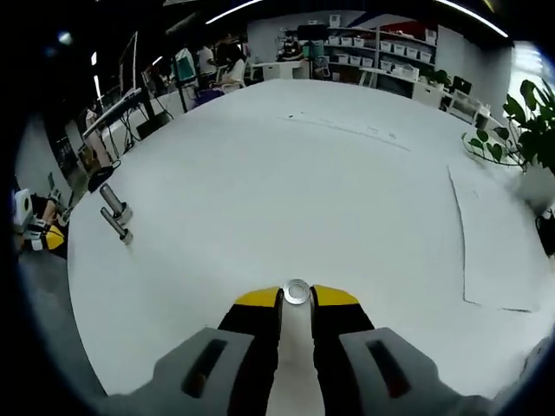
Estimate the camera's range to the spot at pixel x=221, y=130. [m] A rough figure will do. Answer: 0.37 meters from the camera.
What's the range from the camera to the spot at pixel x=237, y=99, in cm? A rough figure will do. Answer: Close to 59 centimeters.
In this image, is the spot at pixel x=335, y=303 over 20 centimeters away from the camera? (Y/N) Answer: N
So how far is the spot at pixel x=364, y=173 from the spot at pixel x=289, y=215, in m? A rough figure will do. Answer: Somewhere around 0.12 meters.
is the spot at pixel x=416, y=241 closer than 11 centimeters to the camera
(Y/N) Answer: N
